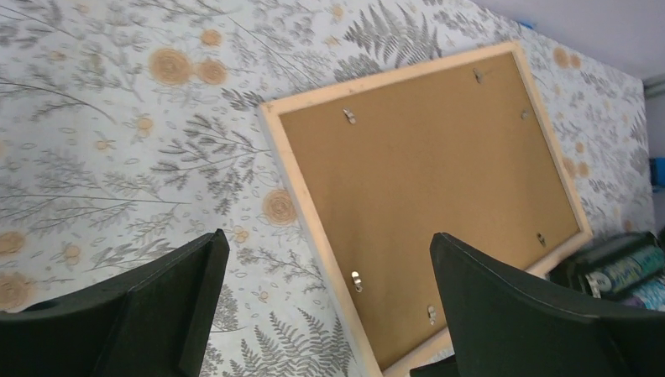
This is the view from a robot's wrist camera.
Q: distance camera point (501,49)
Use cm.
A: Approximately 56.1 centimeters
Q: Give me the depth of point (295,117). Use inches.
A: Approximately 15.8 inches
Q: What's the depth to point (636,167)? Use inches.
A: Approximately 26.7 inches
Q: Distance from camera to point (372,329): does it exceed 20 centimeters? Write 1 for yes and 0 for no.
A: 1
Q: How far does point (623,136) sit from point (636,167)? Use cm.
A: Approximately 6.4 centimeters
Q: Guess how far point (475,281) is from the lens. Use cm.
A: Approximately 10.3 centimeters
